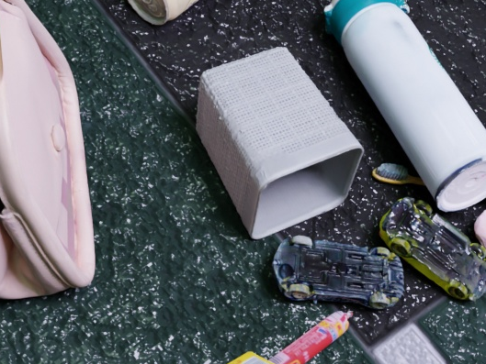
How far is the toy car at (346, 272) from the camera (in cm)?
65.8
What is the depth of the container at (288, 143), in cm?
66.4
